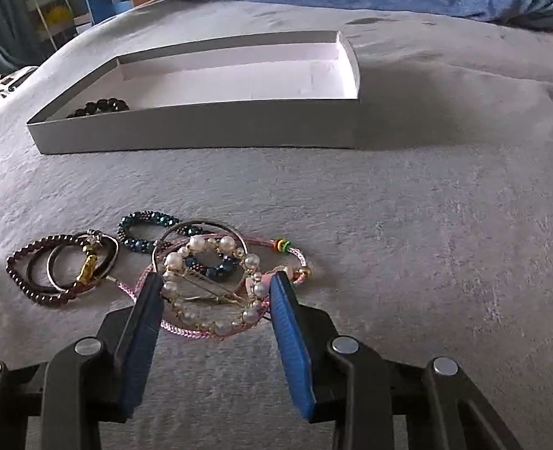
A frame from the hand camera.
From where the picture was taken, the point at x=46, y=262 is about 0.170 m away.
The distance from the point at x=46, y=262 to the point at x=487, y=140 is 0.327 m.
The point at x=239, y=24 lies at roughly 0.562 m from the camera.
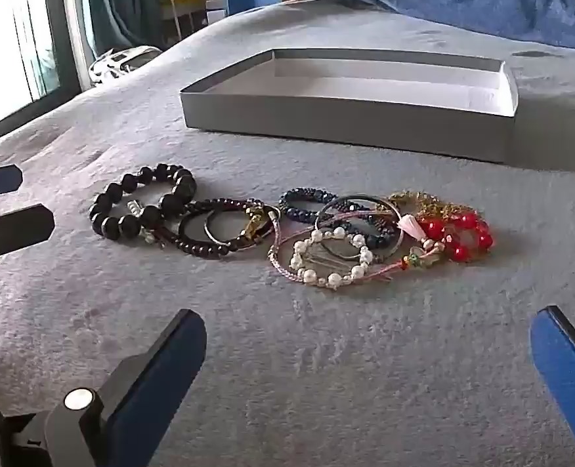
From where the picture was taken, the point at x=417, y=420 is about 0.127 m away.
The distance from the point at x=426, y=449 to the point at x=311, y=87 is 0.408 m.
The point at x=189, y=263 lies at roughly 0.216 m from the camera.
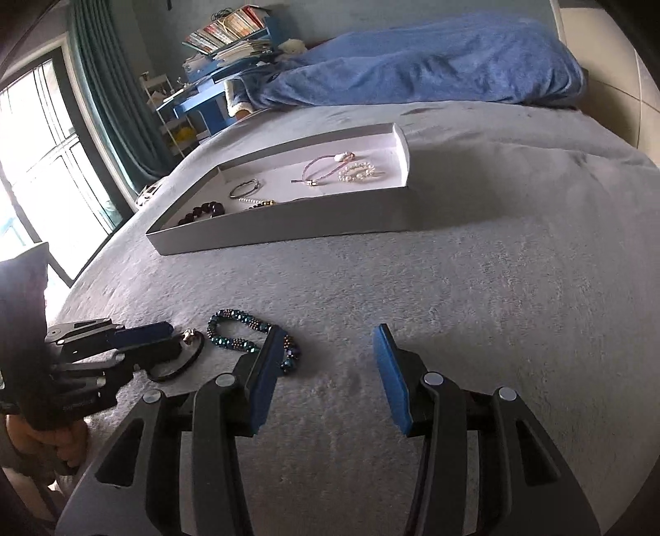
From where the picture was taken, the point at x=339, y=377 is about 0.118 m away.
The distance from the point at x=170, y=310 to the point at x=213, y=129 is 1.924 m.
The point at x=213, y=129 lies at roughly 1.584 m from the camera.
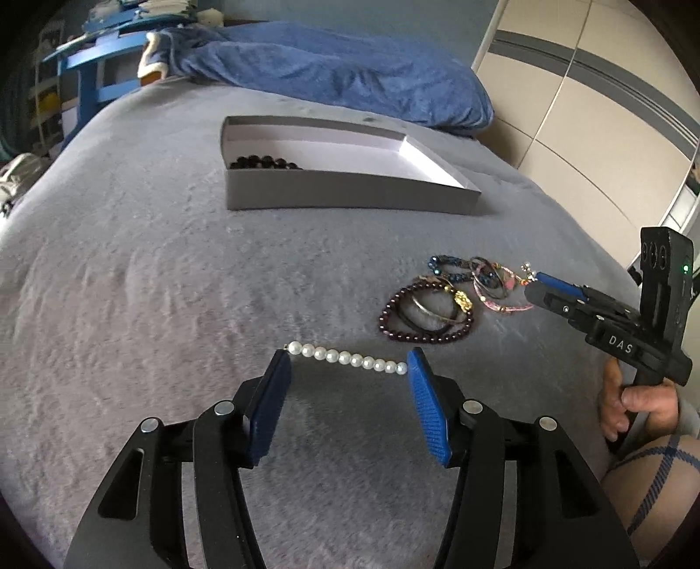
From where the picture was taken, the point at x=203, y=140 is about 0.284 m away.
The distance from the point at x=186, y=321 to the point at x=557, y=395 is 0.259 m.
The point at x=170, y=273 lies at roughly 0.141 m from the camera.
